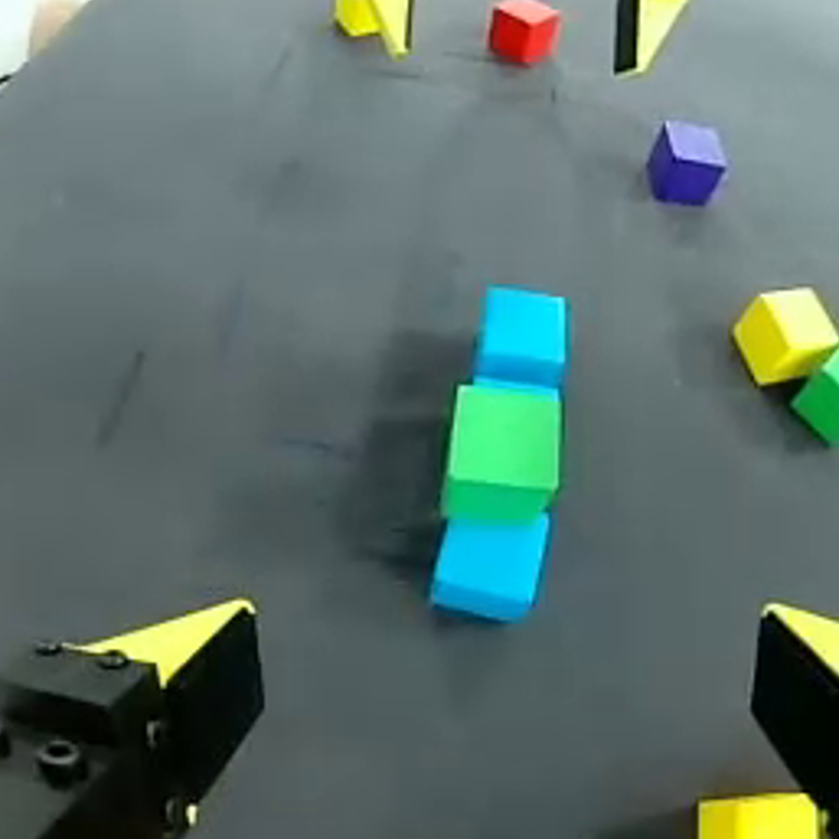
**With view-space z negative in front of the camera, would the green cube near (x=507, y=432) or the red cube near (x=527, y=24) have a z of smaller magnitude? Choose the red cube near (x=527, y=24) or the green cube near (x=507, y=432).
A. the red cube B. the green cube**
B.

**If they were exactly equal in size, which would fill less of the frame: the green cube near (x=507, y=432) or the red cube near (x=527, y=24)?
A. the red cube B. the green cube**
A.

